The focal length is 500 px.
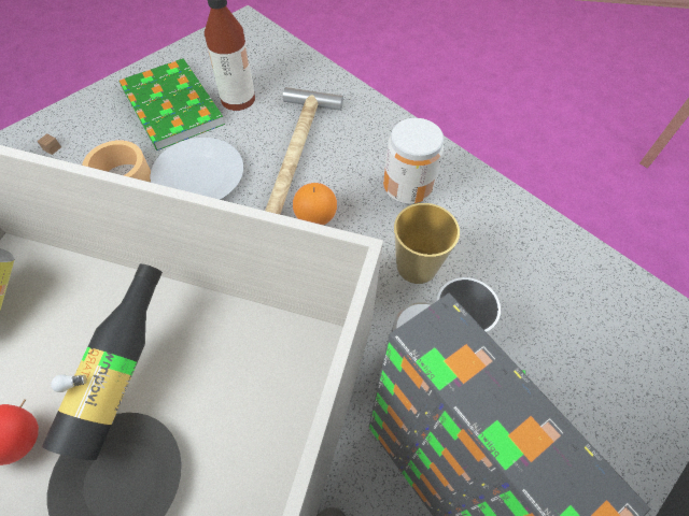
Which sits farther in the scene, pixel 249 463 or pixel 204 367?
pixel 204 367

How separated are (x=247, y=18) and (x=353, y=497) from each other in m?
0.976

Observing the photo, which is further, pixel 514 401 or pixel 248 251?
pixel 248 251

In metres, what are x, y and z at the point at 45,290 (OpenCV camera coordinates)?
(-0.435, 0.048, 0.724)

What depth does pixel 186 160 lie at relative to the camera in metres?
0.860

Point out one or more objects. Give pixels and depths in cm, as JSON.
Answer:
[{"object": "block", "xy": [48, 144], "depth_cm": 85.4}, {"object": "plate", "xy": [199, 167], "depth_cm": 85.3}, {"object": "cup", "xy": [423, 238], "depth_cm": 74.7}]

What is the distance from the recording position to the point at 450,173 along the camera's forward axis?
0.857 metres

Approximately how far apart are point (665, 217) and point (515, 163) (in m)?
0.625

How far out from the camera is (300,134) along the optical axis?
2.846ft

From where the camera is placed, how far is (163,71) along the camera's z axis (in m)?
0.960

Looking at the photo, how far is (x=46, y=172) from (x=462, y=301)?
21.59 inches

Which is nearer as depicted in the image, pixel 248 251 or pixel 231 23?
pixel 248 251

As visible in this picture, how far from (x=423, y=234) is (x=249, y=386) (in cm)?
33.0

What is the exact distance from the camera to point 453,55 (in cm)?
253.4

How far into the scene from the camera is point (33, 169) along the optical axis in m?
0.581

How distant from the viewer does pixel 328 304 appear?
65.4 cm

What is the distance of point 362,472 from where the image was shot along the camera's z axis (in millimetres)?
602

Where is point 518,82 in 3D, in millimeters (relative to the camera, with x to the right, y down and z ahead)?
(850, -861, 2429)
